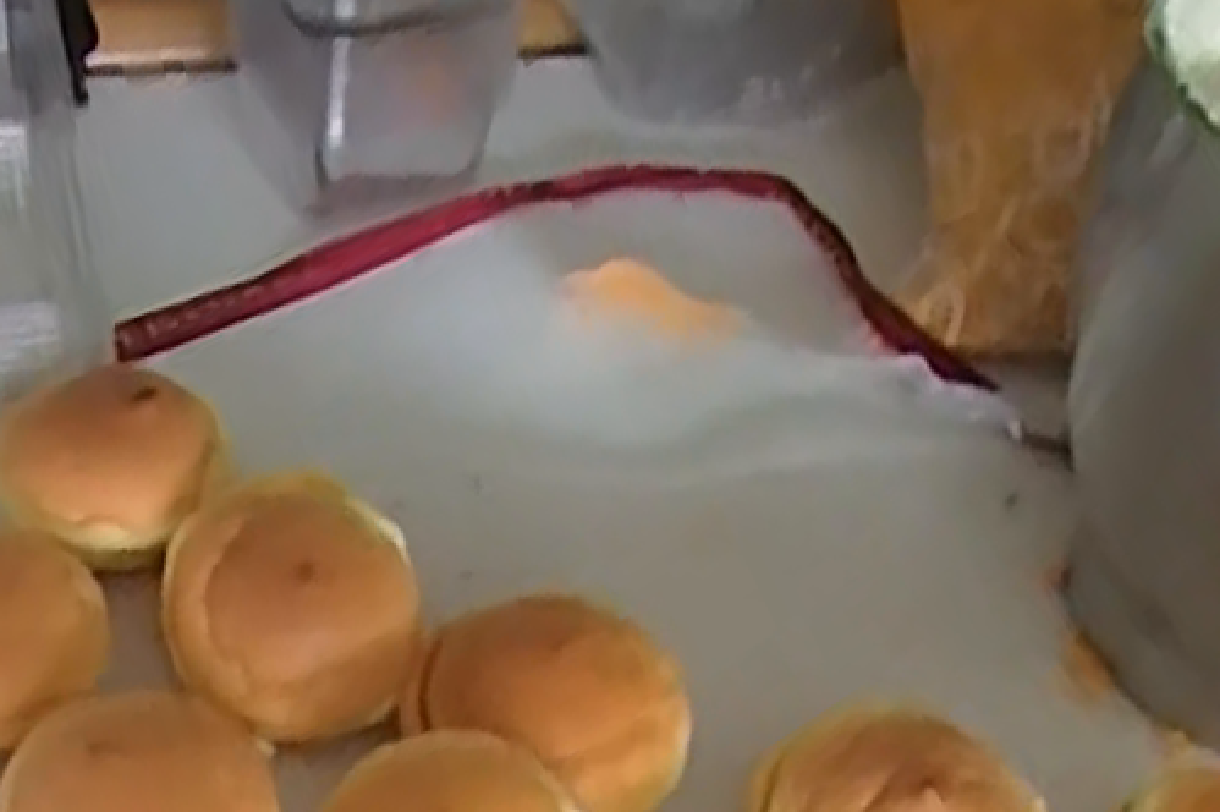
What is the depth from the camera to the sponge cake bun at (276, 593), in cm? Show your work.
Edges: (290, 474), (290, 745)
Physical span across the view ~ 8.8 cm
Apparent span = 745 - 474 = 271 px
Focal length ~ 1760 px
Distance from the camera = focal length * physical span / apparent span = 1760 * 8.8 / 271 = 57.2 cm
